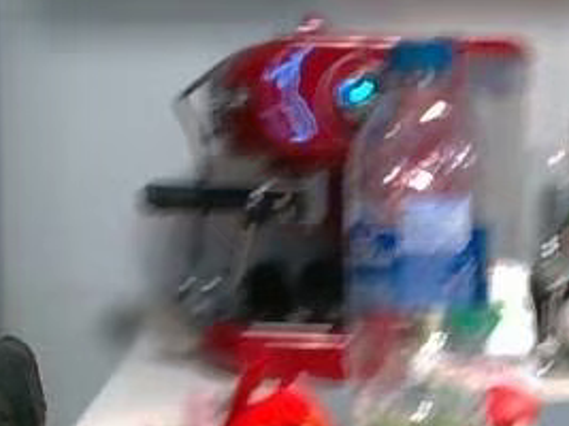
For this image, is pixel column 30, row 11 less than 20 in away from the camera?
No.
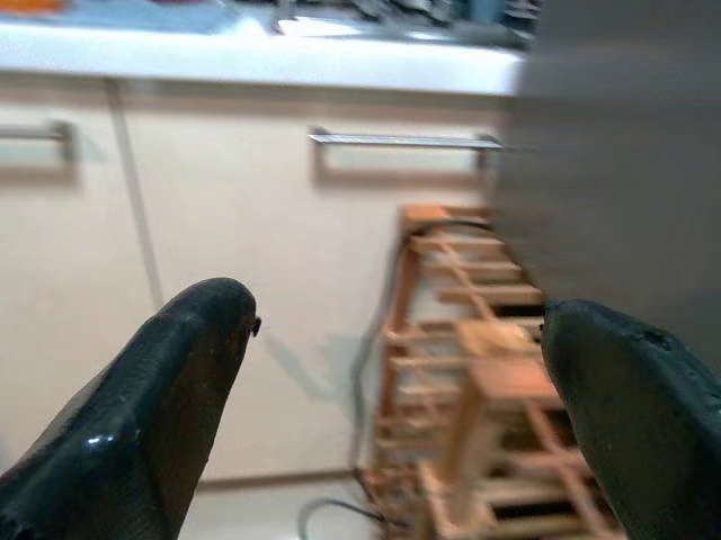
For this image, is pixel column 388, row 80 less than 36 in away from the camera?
Yes.
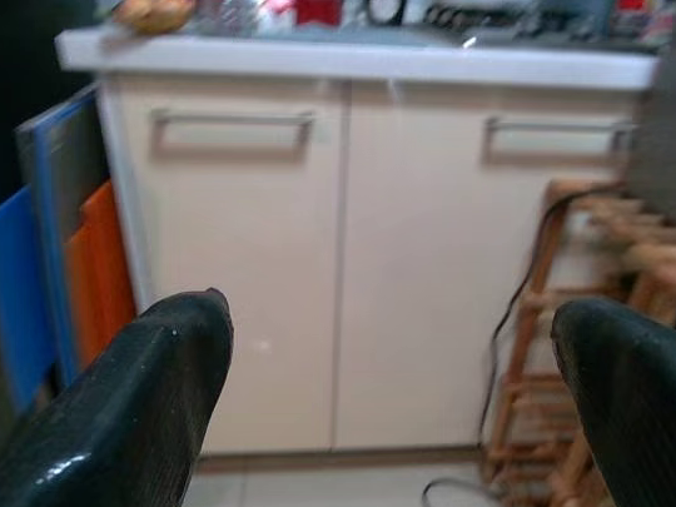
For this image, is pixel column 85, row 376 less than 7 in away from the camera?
Yes.
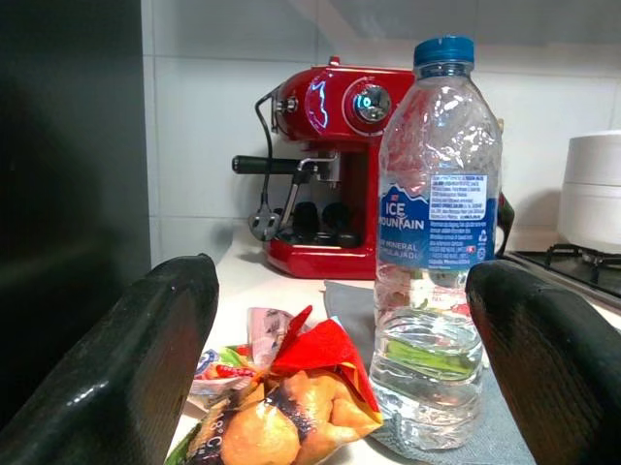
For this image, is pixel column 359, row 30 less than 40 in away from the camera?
Yes.
